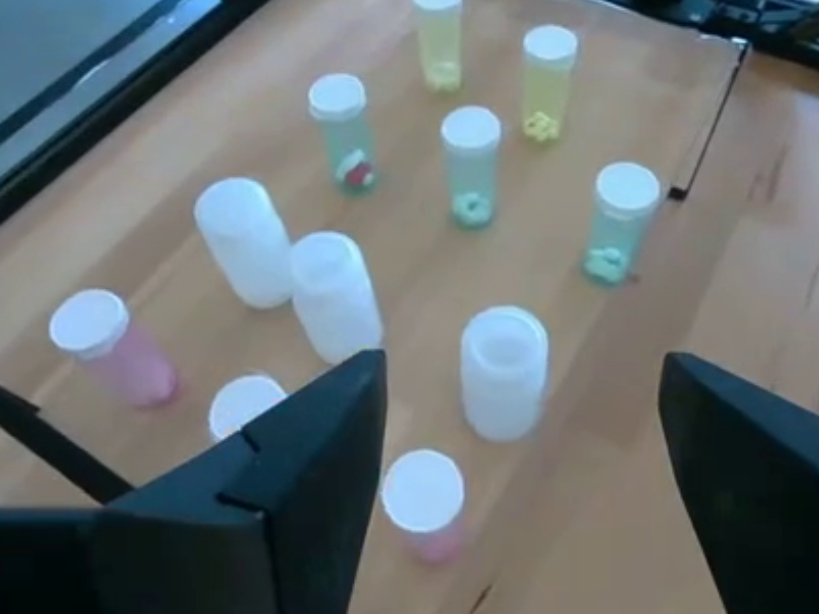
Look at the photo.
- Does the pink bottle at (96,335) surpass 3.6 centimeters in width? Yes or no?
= No
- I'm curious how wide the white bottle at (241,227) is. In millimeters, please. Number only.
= 31
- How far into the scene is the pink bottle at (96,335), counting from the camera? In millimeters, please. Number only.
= 243
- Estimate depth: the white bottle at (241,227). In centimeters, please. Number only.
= 27.4
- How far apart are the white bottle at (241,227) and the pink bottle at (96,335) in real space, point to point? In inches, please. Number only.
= 2.7
